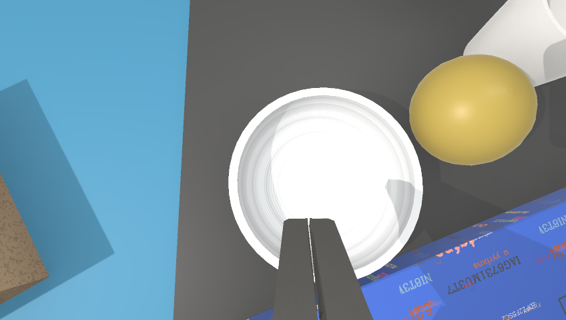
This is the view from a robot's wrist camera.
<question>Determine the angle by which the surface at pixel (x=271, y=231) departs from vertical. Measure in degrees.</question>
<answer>54 degrees</answer>
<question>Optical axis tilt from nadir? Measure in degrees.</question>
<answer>11 degrees</answer>
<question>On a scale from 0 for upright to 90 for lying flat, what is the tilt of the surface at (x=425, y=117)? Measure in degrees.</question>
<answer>13 degrees</answer>
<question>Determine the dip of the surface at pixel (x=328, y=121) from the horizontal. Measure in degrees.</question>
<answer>32 degrees</answer>
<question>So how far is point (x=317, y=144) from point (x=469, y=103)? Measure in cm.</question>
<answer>8 cm</answer>
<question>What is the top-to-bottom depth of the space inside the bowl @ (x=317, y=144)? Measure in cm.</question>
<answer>2 cm</answer>
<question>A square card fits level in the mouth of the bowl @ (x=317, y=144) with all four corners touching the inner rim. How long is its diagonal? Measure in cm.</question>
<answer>9 cm</answer>
